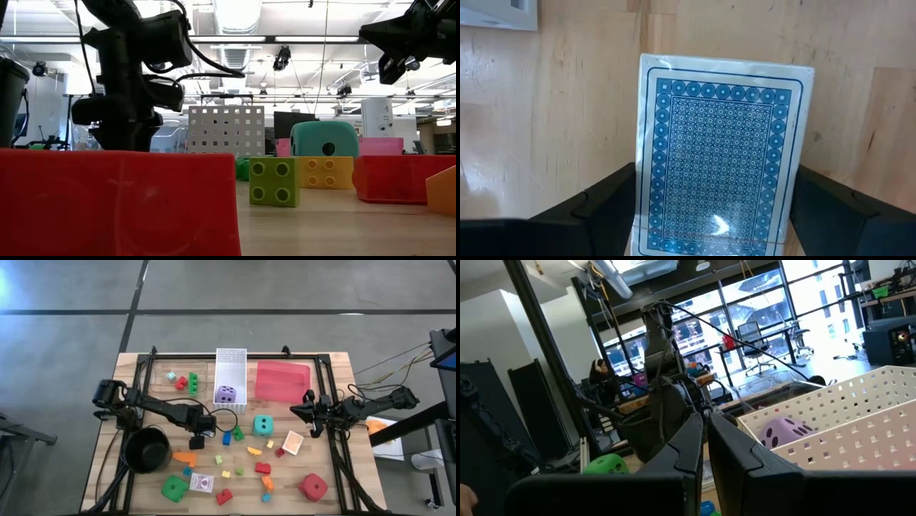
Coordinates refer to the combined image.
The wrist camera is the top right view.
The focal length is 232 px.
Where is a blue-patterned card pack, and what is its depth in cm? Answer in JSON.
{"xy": [720, 171], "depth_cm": 8.8}
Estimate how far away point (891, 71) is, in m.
0.089
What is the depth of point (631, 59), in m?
0.092
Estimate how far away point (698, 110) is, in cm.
8.5
